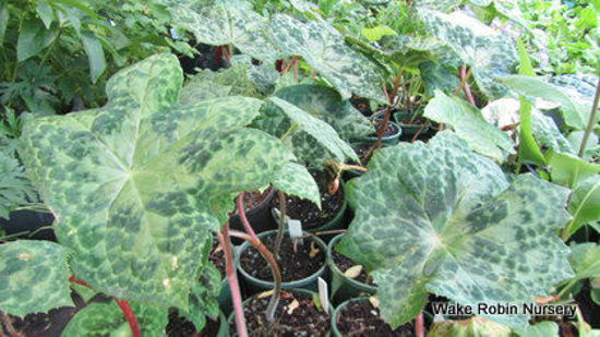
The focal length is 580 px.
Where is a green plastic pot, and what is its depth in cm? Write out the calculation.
Location: (271, 285)
Opposite edges: (240, 273), (325, 269)
Size in the image = √((325 − 240)² + (273 − 269)²) = 85 px
Physical size ≈ 12.4 cm
Distance = focal length × physical size ÷ size in the image = 580 × 12.4 ÷ 85 = 84.6 cm
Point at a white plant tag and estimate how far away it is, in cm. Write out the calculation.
Location: (323, 295)
Opposite edges: (320, 277), (327, 313)
Size in the image = √((327 − 320)² + (313 − 277)²) = 37 px
Physical size ≈ 4.9 cm
Distance = focal length × physical size ÷ size in the image = 580 × 4.9 ÷ 37 = 76.8 cm
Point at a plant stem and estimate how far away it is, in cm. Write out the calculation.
Location: (266, 259)
Opposite edges: (240, 193), (274, 320)
Size in the image = √((274 − 240)² + (320 − 193)²) = 131 px
Physical size ≈ 14.5 cm
Distance = focal length × physical size ÷ size in the image = 580 × 14.5 ÷ 131 = 64.2 cm
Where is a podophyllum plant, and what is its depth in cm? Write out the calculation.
Location: (454, 229)
Opposite edges: (351, 205), (567, 251)
Size in the image = √((567 − 351)² + (251 − 205)²) = 221 px
Physical size ≈ 21.7 cm
Distance = focal length × physical size ÷ size in the image = 580 × 21.7 ÷ 221 = 57.0 cm
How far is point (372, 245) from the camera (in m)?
0.576
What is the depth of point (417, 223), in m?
0.585
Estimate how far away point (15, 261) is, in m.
0.497
